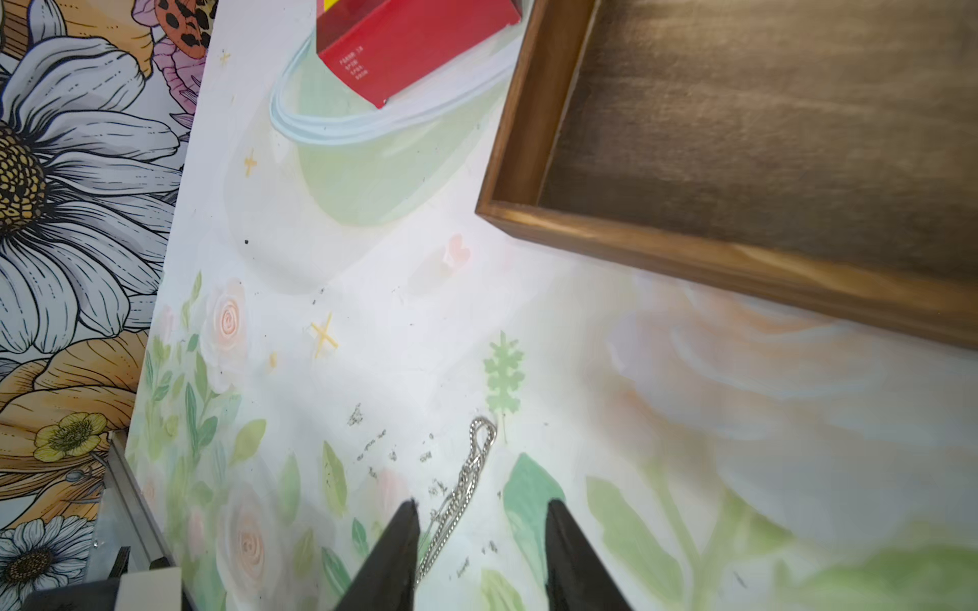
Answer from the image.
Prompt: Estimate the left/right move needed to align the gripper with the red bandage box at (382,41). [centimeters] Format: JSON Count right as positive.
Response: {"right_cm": -5.2}

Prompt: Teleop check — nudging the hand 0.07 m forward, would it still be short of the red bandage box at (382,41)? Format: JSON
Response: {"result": true}

